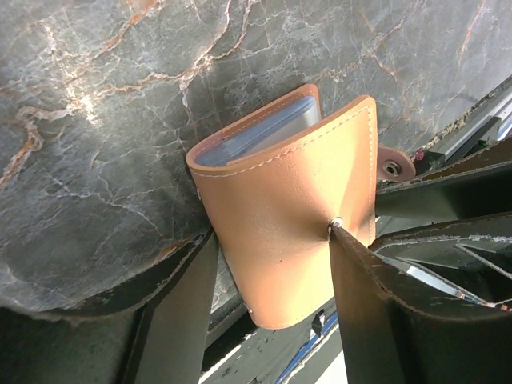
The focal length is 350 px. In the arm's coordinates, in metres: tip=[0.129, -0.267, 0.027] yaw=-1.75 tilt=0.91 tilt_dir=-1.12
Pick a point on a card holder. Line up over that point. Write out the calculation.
Card holder: at (283, 168)
Spot straight below the gripper: (273, 236)
Gap right in the image ~ -0.011 m (measured parallel to the ground, though from here the point appears right of the landing spot)
Gap up in the image ~ 0.037 m
Image right, in the arm's axes = (cos(yaw), sin(yaw)) = (cos(-1.75), sin(-1.75)) = (-0.178, -0.984)
Image up, in the arm's axes = (-sin(yaw), cos(yaw)) = (0.984, -0.178)
Move = gap right * image right + gap up * image up = -0.011 * (-0.178, -0.984) + 0.037 * (0.984, -0.178) = (0.038, 0.004) m
Goal = tip + move = (0.129, -0.267) + (0.038, 0.004) = (0.167, -0.263) m
Length of the move = sqrt(0.038**2 + 0.004**2) = 0.038 m
Lined up before the move (within 0.02 m)? 0.038 >= 0.02, so no
